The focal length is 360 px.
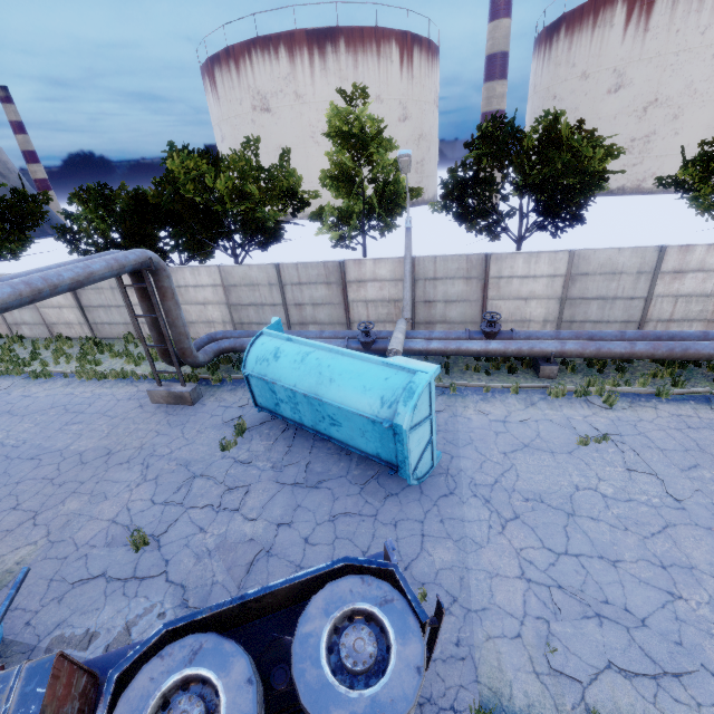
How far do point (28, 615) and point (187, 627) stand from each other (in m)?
5.54

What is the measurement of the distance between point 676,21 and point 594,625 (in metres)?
85.6

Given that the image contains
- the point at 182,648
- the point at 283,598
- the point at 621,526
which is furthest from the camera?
the point at 621,526

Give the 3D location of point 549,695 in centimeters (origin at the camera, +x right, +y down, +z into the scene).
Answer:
(270, 476, 502)

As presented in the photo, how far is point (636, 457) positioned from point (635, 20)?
8271 centimetres

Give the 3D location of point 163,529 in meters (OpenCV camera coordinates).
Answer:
(-4.33, 3.85, 7.98)

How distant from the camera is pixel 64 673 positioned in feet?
10.8

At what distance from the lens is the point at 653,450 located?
894 cm

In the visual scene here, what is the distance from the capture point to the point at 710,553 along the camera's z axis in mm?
6578

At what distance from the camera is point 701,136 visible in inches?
2260

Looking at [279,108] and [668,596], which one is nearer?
[668,596]

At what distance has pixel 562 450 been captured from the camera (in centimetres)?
924

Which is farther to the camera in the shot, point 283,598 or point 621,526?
point 621,526

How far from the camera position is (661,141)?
59812 mm

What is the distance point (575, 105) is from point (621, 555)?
87.1m

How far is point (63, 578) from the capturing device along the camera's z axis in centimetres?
711

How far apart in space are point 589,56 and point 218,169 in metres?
80.2

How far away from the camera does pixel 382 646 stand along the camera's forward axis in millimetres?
3531

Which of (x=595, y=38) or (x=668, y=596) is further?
(x=595, y=38)

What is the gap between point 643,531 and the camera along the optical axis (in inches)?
279

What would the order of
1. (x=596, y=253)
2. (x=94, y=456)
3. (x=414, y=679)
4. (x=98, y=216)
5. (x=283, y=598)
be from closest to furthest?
1. (x=414, y=679)
2. (x=283, y=598)
3. (x=94, y=456)
4. (x=596, y=253)
5. (x=98, y=216)

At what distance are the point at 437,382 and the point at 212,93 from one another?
9034 cm

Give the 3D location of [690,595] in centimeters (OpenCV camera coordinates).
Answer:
(560, 400, 600)
